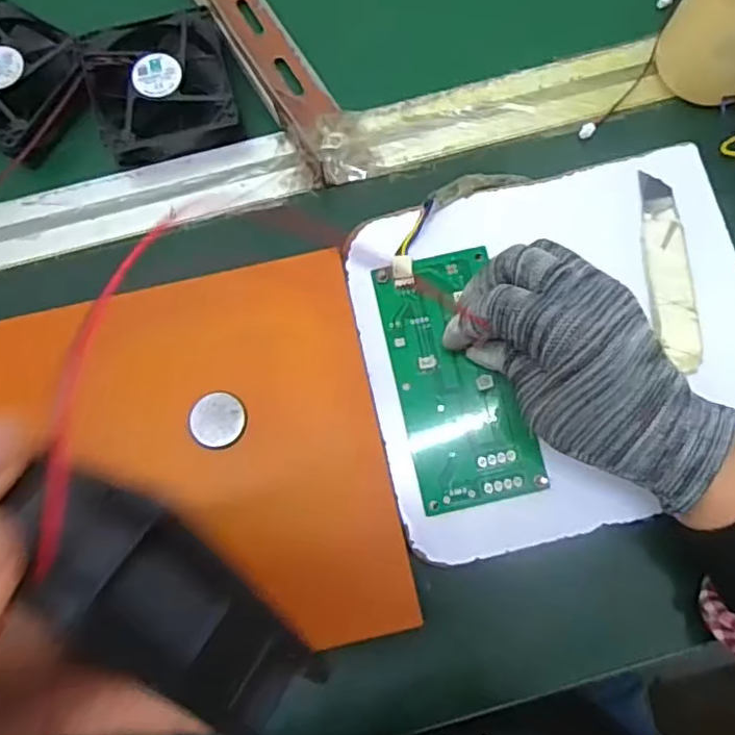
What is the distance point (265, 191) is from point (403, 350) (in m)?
0.13

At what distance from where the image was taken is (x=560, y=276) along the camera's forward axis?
0.930 feet

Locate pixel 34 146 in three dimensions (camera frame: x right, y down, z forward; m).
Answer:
(-0.197, -0.131, 0.392)

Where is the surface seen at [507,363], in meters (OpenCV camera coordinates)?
(0.070, -0.002, 0.318)

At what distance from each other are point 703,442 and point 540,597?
135 millimetres

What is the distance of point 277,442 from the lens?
0.34 meters

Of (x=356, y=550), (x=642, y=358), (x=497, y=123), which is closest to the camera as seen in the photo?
(x=642, y=358)

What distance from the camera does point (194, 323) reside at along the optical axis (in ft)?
1.12

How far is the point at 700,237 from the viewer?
0.44 metres

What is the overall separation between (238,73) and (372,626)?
32.9 centimetres

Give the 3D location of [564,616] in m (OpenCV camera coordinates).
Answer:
(0.110, 0.139, 0.357)

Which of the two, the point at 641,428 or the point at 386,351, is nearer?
the point at 641,428

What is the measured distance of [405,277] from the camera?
350mm

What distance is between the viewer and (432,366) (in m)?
0.34

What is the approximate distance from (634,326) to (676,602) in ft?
0.57

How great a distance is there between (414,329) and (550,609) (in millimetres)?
173

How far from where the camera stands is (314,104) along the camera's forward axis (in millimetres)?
398

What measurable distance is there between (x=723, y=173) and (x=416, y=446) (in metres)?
0.23

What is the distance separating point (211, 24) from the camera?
39.3 cm

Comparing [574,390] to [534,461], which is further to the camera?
[534,461]

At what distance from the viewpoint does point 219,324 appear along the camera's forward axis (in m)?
0.34

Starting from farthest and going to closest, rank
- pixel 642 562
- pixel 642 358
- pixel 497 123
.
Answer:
pixel 497 123 → pixel 642 562 → pixel 642 358

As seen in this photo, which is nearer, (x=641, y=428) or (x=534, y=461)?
(x=641, y=428)
